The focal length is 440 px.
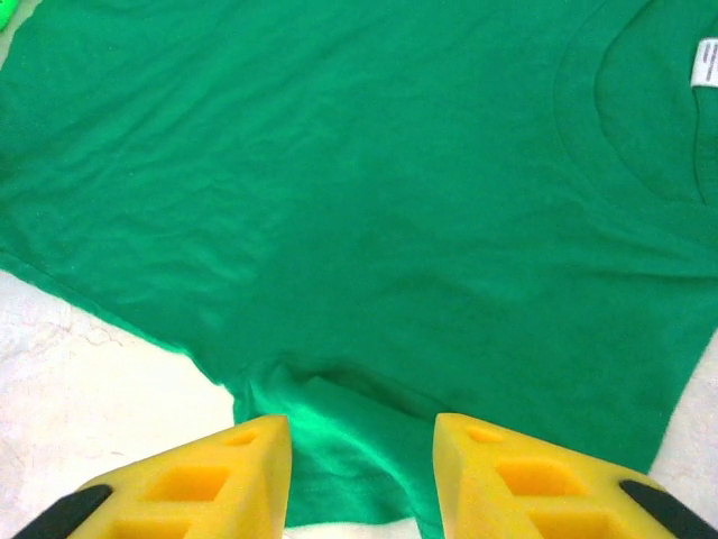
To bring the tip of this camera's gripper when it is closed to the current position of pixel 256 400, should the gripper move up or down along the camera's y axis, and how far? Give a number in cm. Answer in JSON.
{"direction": "down", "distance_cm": 3.5}

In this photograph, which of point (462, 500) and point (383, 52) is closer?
point (462, 500)

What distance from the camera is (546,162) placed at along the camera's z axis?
23.3 centimetres

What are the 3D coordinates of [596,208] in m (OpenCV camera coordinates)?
(0.121, -0.031, 0.219)

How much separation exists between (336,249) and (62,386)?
0.21 metres

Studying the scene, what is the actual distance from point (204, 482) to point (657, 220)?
225 millimetres

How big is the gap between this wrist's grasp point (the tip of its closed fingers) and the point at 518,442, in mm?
33

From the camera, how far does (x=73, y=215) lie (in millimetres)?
332

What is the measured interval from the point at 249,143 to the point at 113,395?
0.19 metres

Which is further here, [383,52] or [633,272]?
[383,52]

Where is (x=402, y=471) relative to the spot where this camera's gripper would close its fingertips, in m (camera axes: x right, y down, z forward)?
(0.019, 0.051, 0.096)

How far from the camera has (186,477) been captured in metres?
0.07

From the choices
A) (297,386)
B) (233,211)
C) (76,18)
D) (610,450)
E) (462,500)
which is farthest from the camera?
(76,18)

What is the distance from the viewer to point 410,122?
0.27 m

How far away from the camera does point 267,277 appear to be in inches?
10.30

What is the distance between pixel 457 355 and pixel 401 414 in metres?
0.04

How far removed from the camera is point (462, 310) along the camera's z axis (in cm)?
22.2

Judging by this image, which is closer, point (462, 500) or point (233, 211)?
point (462, 500)

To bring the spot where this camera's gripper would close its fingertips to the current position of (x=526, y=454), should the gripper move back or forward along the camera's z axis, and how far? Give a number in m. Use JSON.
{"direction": "back", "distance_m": 0.022}

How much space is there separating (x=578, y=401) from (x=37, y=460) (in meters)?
0.32

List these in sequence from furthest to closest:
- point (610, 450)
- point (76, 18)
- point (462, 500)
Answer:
1. point (76, 18)
2. point (610, 450)
3. point (462, 500)

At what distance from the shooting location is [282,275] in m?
0.26

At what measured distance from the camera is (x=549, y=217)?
0.735ft

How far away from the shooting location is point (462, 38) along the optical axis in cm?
27.4

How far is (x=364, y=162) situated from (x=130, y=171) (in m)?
0.18

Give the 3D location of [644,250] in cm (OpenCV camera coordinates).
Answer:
(13.7, -0.9, 20.6)

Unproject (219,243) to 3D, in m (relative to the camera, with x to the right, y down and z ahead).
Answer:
(-0.085, -0.018, 0.280)
